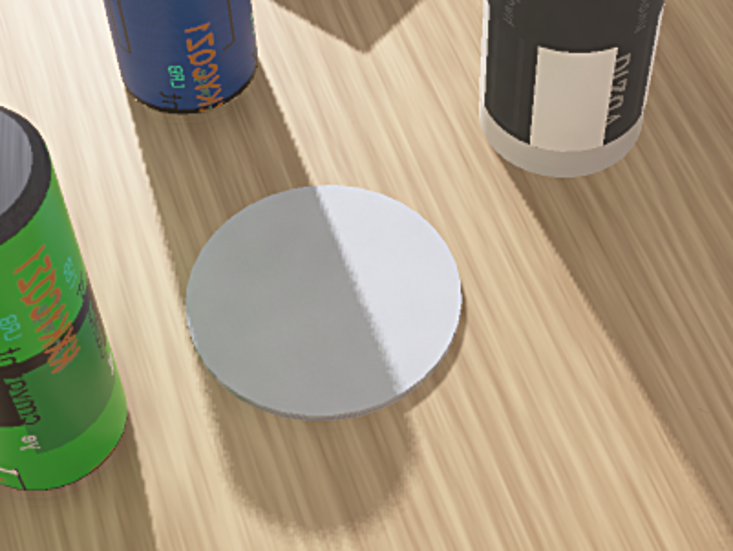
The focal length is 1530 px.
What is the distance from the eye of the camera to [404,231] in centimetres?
53.6

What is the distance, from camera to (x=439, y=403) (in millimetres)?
501

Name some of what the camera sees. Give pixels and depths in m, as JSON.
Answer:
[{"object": "coaster", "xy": [324, 302], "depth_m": 0.520}]

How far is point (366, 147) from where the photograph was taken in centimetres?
56.3

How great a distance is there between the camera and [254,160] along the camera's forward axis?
22.11 inches

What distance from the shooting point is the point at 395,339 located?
20.12 inches

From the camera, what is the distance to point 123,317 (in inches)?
20.63

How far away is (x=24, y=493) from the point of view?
1.599 feet

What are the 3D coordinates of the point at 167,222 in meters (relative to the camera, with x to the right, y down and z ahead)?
(-0.071, -0.019, 0.547)

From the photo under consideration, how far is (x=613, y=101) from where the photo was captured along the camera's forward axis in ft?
1.715
